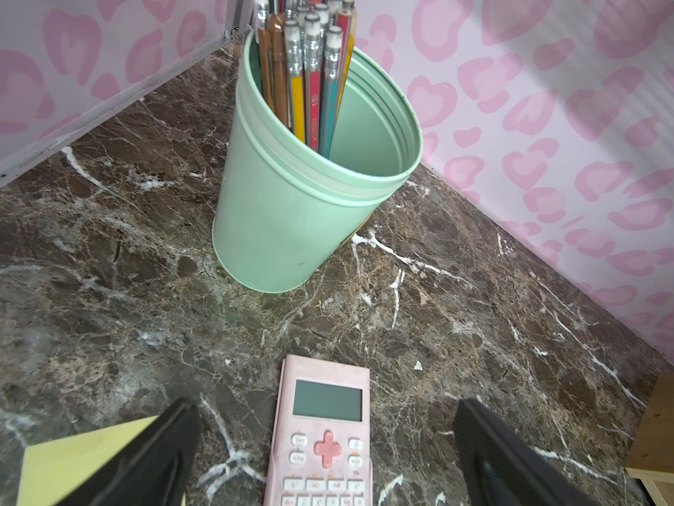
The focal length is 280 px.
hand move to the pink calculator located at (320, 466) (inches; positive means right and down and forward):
[+0, +5, +2]
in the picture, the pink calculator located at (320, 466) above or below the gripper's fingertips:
below
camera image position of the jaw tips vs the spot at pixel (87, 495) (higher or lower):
higher
